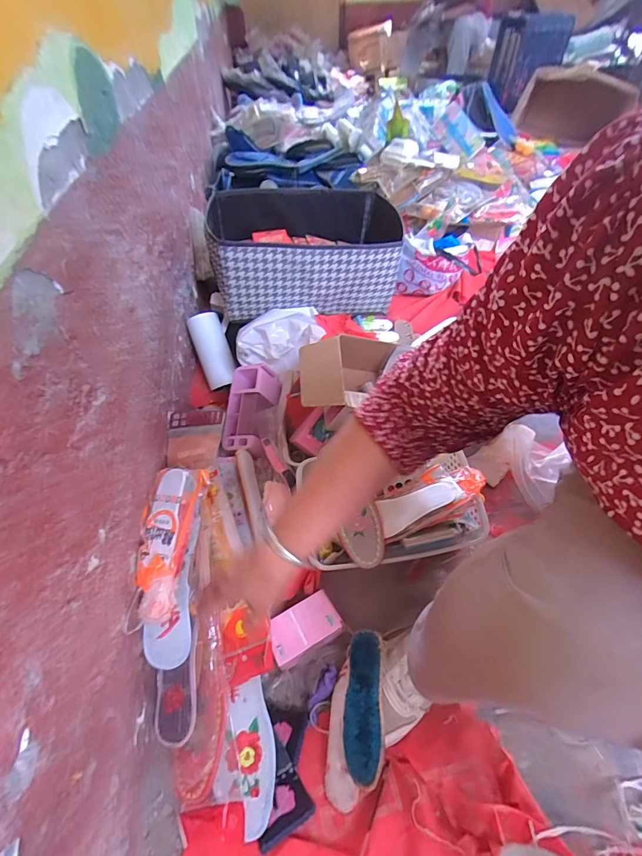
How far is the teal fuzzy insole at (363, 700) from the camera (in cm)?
49.8
